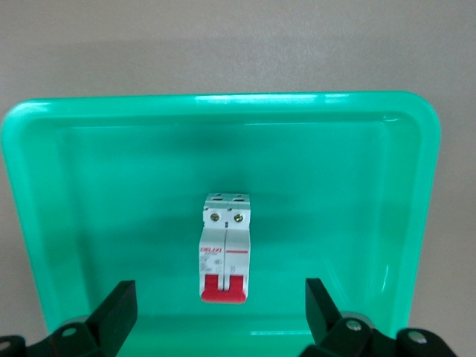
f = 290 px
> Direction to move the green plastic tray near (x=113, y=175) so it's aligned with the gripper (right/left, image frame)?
Right.
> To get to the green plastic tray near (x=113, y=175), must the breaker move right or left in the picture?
Left.
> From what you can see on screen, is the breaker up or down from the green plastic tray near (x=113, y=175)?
Down.
